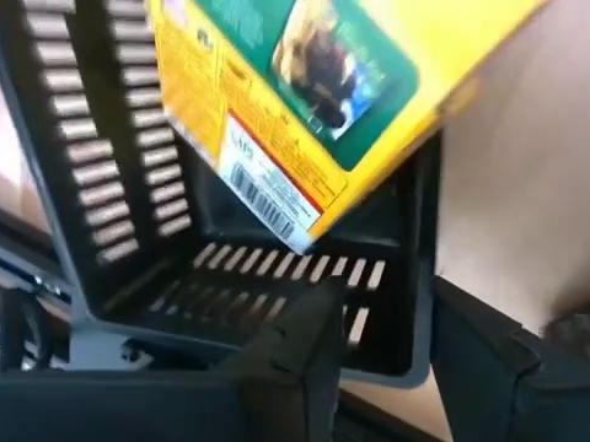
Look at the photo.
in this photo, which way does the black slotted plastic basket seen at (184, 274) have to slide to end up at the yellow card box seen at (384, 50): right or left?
right
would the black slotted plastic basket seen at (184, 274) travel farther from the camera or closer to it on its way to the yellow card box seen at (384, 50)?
closer
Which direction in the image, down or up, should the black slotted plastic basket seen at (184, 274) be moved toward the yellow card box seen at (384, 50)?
up
